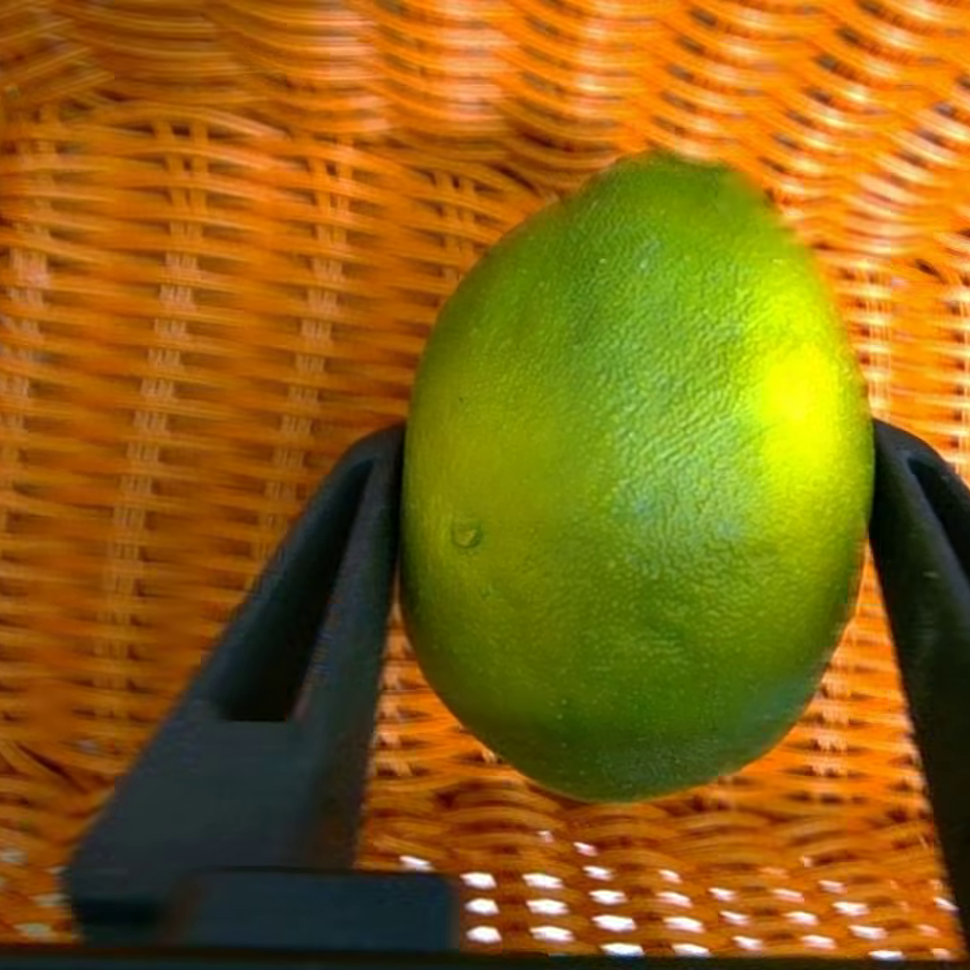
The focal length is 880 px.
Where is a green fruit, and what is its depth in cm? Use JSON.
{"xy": [637, 453], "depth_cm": 9.3}
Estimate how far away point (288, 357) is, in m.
0.163
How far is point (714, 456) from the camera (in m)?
0.094
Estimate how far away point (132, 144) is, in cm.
15.5
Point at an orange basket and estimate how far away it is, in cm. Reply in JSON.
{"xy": [88, 227], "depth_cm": 15.4}
